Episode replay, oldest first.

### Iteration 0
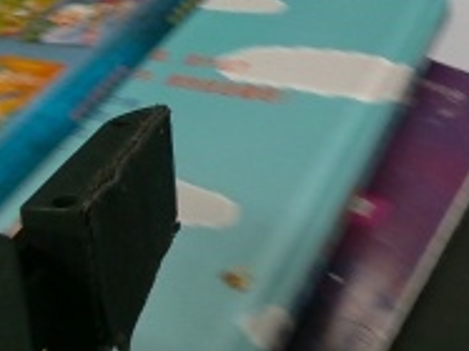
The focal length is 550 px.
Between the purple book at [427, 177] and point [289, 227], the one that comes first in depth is point [289, 227].

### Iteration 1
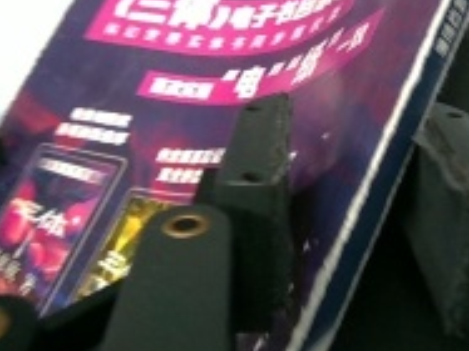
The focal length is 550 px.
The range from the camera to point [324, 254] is 3.3in.

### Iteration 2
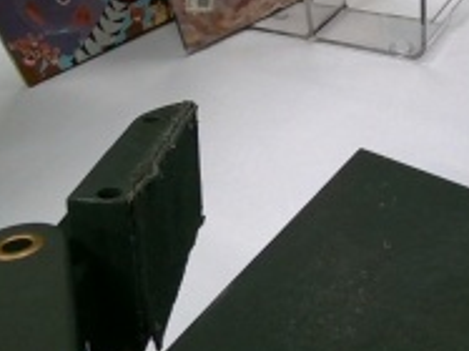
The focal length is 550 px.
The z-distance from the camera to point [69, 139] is 13.0in.
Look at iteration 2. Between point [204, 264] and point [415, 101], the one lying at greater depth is point [415, 101].
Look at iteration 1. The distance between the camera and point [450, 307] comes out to 3.1in.
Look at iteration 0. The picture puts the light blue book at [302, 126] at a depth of 6.3in.
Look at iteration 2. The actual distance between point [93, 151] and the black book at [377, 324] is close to 8.1in.
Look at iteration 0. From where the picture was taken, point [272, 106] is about 6.7in away.
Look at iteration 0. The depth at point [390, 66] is 6.6in.
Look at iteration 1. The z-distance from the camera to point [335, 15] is 6.0in.
